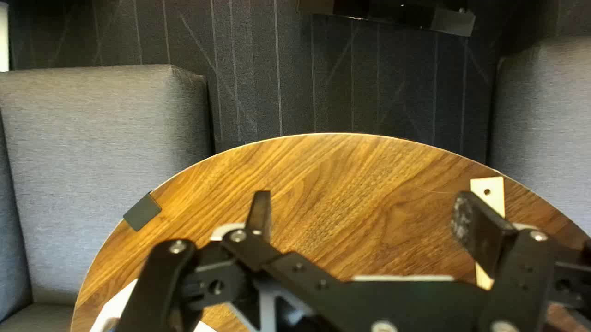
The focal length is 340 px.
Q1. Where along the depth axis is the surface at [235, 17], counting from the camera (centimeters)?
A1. Close to 124.4 cm.

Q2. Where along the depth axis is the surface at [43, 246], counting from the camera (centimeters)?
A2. Close to 122.1 cm.

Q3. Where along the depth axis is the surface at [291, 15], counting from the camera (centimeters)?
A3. Close to 121.0 cm.

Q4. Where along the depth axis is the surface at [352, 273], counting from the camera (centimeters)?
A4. Close to 38.7 cm.

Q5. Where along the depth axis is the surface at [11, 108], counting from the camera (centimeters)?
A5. Close to 115.6 cm.

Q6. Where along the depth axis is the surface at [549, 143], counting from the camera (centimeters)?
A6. Close to 86.6 cm.

